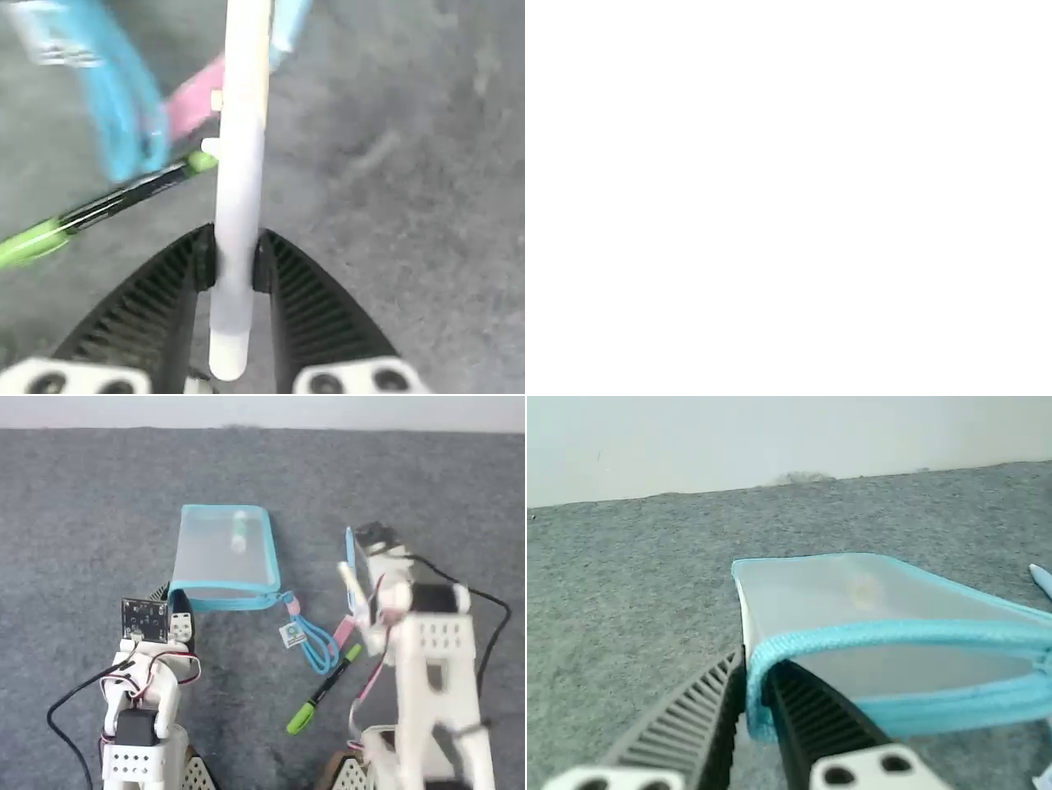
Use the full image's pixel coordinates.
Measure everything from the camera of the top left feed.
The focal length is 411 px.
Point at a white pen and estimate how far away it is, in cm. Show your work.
Position in the image: (246, 120)
Edges: (218, 166), (262, 169)
Size in pixels = √((262 - 218)² + (169 - 166)²) = 44 px
True size ≈ 1.3 cm
Distance = focal length × true size / size in pixels = 411 × 1.3 / 44 = 12.1 cm
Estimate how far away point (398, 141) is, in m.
0.20
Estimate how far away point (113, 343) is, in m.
0.08
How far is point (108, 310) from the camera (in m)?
0.09
